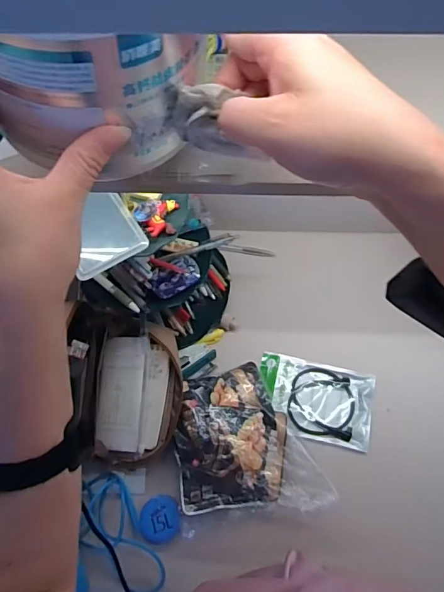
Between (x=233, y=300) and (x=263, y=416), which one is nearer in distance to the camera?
(x=263, y=416)

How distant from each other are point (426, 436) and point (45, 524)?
534 millimetres

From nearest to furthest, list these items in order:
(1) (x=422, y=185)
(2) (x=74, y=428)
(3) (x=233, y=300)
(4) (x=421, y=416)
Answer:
(1) (x=422, y=185)
(2) (x=74, y=428)
(4) (x=421, y=416)
(3) (x=233, y=300)

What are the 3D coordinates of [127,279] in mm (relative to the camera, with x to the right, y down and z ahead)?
(-129, -22, 601)

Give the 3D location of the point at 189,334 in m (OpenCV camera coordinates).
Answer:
(-0.051, 0.061, 0.694)

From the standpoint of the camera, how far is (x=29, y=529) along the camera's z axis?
279mm

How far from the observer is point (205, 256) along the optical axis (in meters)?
0.624

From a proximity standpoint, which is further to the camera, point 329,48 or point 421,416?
point 421,416

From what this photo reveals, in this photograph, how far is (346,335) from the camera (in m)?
0.725

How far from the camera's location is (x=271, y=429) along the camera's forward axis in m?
0.614

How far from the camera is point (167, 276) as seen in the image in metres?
0.606

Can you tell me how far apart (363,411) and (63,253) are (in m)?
0.549

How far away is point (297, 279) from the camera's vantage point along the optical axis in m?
0.754

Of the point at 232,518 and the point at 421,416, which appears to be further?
the point at 421,416

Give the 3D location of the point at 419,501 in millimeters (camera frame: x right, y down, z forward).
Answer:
(273, 283, 611)

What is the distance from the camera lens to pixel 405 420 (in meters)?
0.653

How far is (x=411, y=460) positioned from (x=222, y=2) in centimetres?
66.9

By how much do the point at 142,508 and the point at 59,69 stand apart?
1.838 feet

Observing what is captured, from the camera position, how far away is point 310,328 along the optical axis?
742 millimetres

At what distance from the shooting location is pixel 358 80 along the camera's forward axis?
0.675 feet

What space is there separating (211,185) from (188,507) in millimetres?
437

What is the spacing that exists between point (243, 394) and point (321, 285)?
0.779ft

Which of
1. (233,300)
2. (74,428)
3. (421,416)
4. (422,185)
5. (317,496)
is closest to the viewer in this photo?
(422,185)
